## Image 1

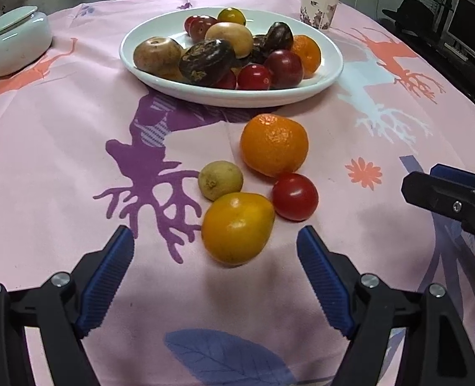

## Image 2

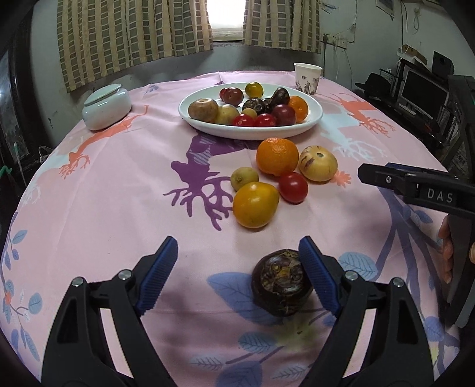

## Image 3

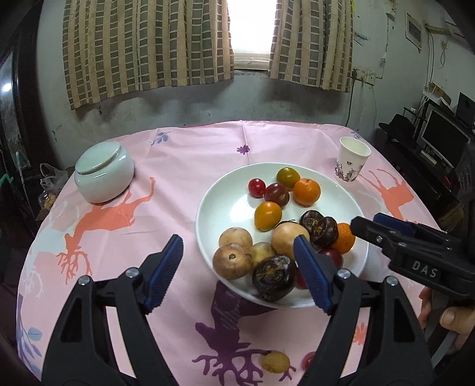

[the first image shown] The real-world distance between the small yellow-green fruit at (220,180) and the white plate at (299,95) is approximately 4.1in.
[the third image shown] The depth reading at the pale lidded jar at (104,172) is 10.4in.
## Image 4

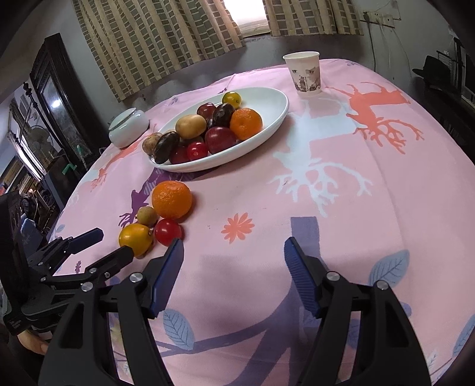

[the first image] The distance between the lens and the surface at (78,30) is 12.3in.
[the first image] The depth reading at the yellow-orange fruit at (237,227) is 5.0in.
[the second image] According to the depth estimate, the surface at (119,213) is 6.7in from the camera.
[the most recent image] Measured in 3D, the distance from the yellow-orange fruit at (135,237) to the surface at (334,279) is 7.3in.
